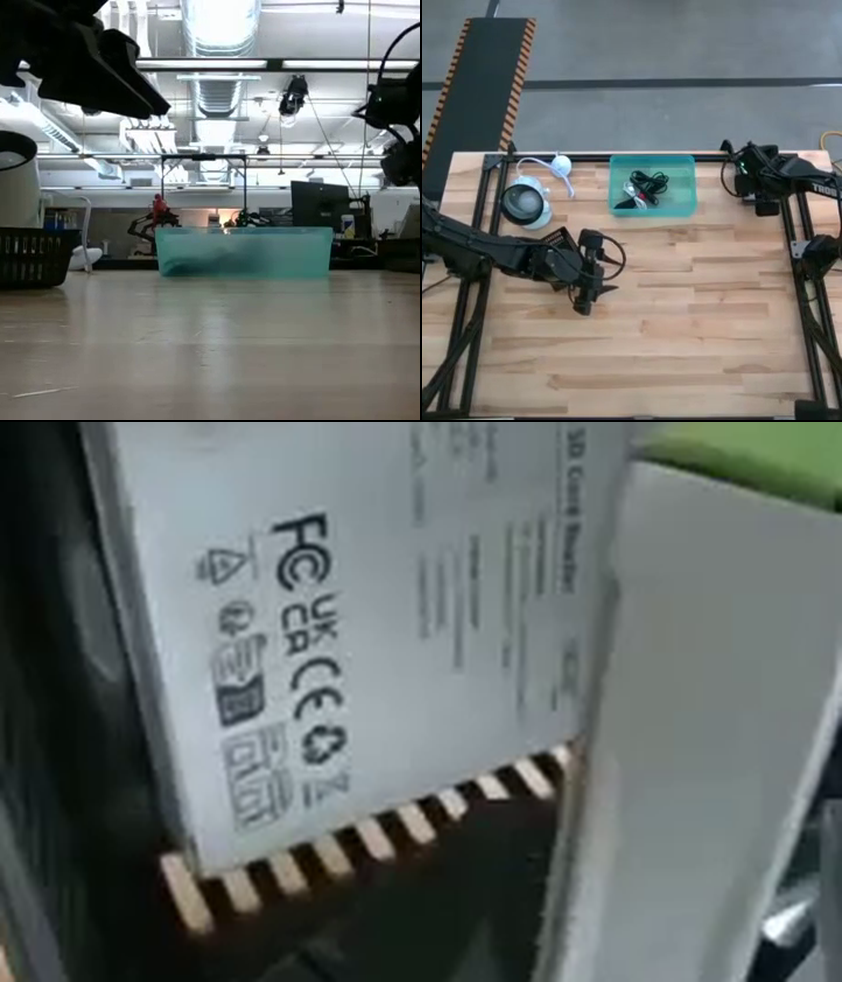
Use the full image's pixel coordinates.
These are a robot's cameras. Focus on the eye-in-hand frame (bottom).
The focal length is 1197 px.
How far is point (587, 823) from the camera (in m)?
0.081
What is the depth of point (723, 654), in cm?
7.2
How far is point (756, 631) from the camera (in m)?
0.071
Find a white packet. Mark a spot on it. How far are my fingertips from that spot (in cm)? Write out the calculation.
Where the fingertips would meet: at (696, 861), depth ≈ 10.9 cm
White packet: at (675, 851), depth ≈ 8.0 cm
Ahead = object depth − fingertip depth = 8.0 − 10.9 = -2.9 cm
Right of the fingertips ≈ -0.4 cm
Down from the fingertips ≈ -0.6 cm
Total distance = √(ahead² + right² + down²) = √((-2.9)² + (-0.4)² + (-0.6)²) = 3.0 cm
